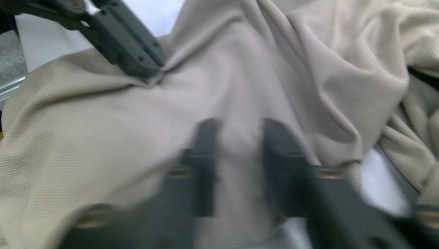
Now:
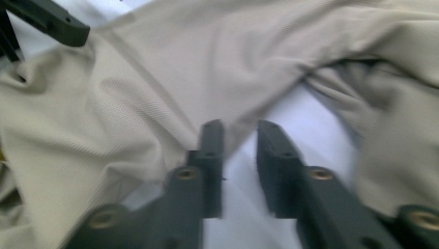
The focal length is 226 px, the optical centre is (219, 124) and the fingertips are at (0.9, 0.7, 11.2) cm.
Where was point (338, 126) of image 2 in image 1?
[386, 170]
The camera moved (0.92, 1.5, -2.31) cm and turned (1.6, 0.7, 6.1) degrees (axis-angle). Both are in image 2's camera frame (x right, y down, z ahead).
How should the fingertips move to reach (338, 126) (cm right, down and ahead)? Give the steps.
Match in image 1: (386, 170)
Lens distortion: small
With the camera's turn undone = (386, 170) rotated by (-1.6, -0.7, -6.1) degrees = (387, 158)
Parallax in x = 387 − 338 = 49 px
Pixels from centre = 387 − 219 = 168 px
Depth = (focal length × move right − pixels from centre × move ahead) ÷ parallax = (226 × 0.92 − 168 × (-2.31)) ÷ 49 = (207.92 − (-388.08)) ÷ 49 = 596 ÷ 49 = 12.2 cm
Right of the camera = (x − centre x) × depth ÷ focal length = (338 − 219) × 12.2 ÷ 226 = 6.4 cm
Down from the camera = (y − centre y) × depth ÷ focal length = (126 − 124) × 12.2 ÷ 226 = 0.1 cm
Offset = (right, down, depth) − fingertips = (6.4, 0.1, 12.2) − (0.9, 0.7, 11.2) = (5.5, -0.6, 1.0) cm
Between the fingers? no
